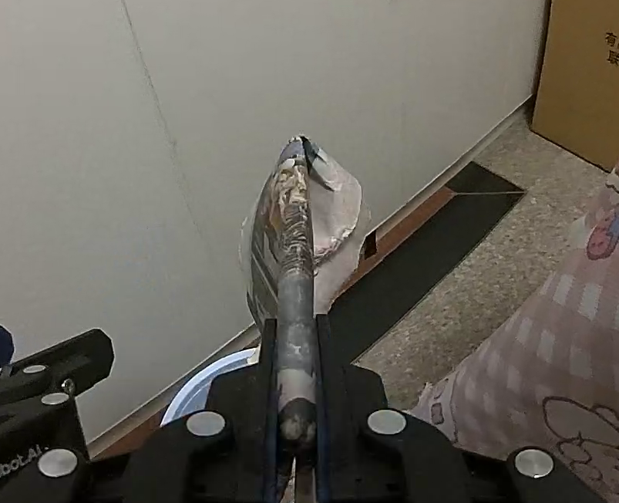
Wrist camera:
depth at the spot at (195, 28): 0.415 m
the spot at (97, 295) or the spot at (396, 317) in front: the spot at (97, 295)
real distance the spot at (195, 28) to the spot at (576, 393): 0.429 m
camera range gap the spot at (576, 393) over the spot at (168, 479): 0.099 m
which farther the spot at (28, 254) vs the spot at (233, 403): the spot at (28, 254)
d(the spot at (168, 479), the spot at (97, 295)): 0.502 m
